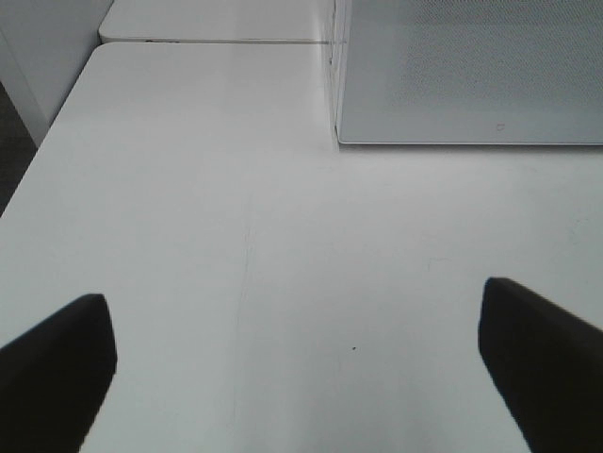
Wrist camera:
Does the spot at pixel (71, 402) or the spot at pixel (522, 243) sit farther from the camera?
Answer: The spot at pixel (522, 243)
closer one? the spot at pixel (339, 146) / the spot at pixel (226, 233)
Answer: The spot at pixel (226, 233)
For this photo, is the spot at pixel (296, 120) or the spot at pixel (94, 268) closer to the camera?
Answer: The spot at pixel (94, 268)
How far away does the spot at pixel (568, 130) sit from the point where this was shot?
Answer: 0.517 meters
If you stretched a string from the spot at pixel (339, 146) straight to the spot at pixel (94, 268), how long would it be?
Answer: 0.291 meters
